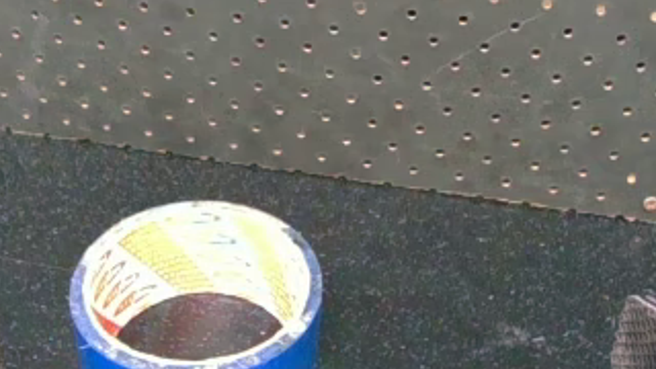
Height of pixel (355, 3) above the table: 0.099 m.
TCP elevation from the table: 0.146 m.
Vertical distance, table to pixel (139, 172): 0.000 m.
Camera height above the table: 0.221 m.
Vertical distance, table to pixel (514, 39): 0.090 m.
